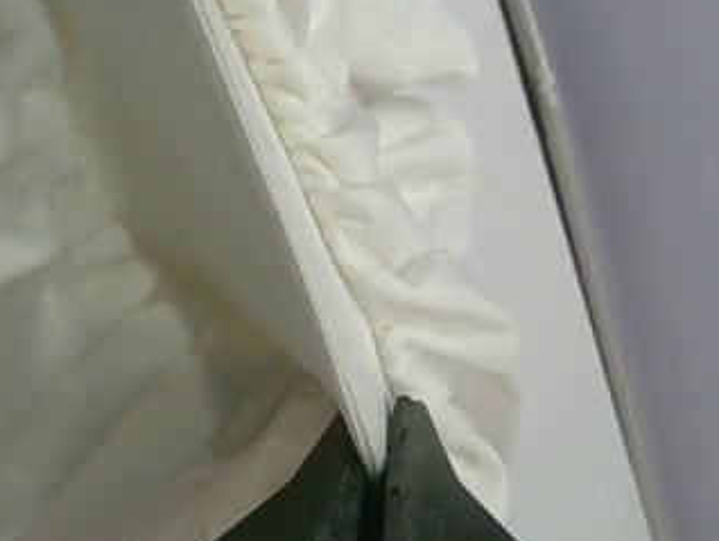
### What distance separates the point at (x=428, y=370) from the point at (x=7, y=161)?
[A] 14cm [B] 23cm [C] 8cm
C

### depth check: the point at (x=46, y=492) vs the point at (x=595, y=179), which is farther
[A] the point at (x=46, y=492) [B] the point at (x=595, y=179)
B

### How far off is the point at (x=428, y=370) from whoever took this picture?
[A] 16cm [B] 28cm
A

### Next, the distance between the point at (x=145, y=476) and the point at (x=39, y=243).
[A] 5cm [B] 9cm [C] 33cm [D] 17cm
A

